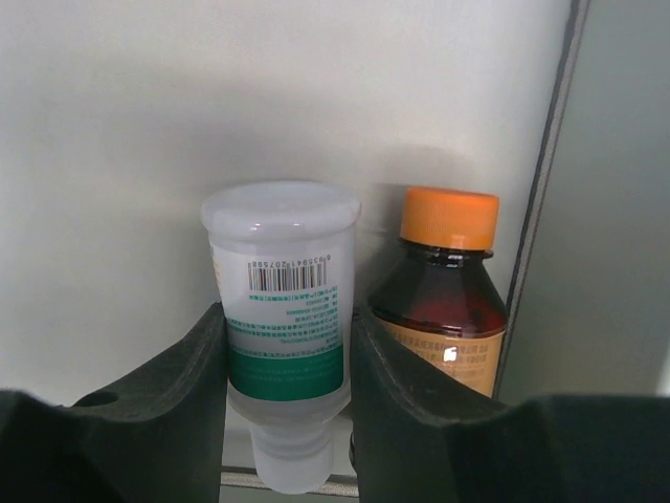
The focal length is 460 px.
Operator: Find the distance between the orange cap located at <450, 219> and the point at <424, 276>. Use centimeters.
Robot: 1.9 centimetres
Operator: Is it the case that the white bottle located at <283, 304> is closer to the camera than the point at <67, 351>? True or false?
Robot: true
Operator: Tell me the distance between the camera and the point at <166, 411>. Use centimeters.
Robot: 6.7 centimetres
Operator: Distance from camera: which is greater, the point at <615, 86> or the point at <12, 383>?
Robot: the point at <12, 383>
